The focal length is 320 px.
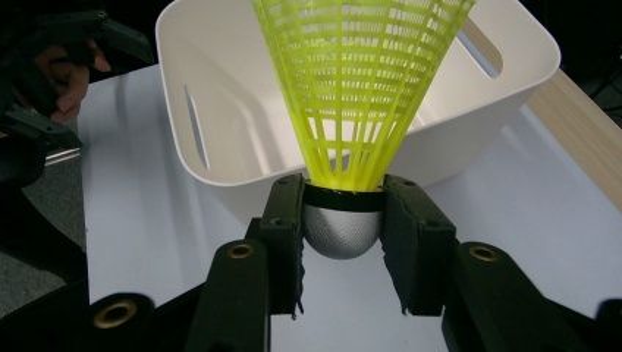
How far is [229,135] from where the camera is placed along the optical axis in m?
0.354

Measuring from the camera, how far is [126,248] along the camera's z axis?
1.043 ft

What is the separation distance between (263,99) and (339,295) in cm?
23.2

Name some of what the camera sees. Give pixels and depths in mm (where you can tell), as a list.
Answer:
- yellow plastic shuttlecock [360,88]
- white tub [514,81]: 252 mm

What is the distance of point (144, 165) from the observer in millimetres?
358

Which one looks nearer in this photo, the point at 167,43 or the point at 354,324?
the point at 167,43

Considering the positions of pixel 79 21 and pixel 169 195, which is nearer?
pixel 79 21

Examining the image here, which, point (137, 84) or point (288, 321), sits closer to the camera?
point (288, 321)

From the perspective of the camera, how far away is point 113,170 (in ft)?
1.171

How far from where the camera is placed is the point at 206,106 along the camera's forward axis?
304 mm

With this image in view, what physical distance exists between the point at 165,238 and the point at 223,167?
0.343 ft

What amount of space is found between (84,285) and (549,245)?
596 millimetres

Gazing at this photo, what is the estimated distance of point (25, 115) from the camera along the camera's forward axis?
211 millimetres

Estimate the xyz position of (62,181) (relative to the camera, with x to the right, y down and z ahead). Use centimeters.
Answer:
(-86.6, 1.9, 110.4)

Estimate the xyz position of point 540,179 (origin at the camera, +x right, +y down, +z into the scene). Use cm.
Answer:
(23.9, 0.4, 32.9)

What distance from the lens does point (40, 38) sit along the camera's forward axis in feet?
0.814

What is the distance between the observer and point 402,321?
276 millimetres

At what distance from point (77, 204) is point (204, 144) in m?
1.067
